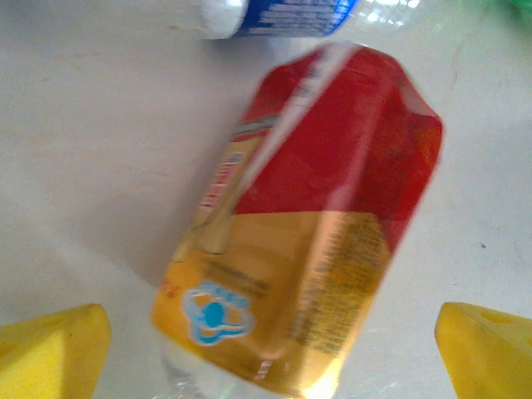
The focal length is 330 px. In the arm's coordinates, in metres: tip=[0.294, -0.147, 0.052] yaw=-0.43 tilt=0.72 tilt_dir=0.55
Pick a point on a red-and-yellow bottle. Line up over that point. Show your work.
Red-and-yellow bottle: pixel (307, 224)
Spot straight below the gripper: (271, 320)
Error right in the image ≈ -0.001 m
Error up in the image ≈ 0.026 m
Image right, in the arm's axes = (cos(yaw), sin(yaw)) = (cos(-0.43), sin(-0.43)) = (0.909, -0.417)
Image up, in the arm's axes = (-sin(yaw), cos(yaw)) = (0.417, 0.909)
Move = error right · image right + error up · image up = -0.001 · (0.909, -0.417) + 0.026 · (0.417, 0.909) = (0.010, 0.024) m
Goal = tip + move = (0.294, -0.147) + (0.010, 0.024) = (0.304, -0.123) m
Length of the move = √(0.010² + 0.024²) = 0.026 m
Already lined up (within 0.02 m)? 0.026 ≥ 0.02, so no
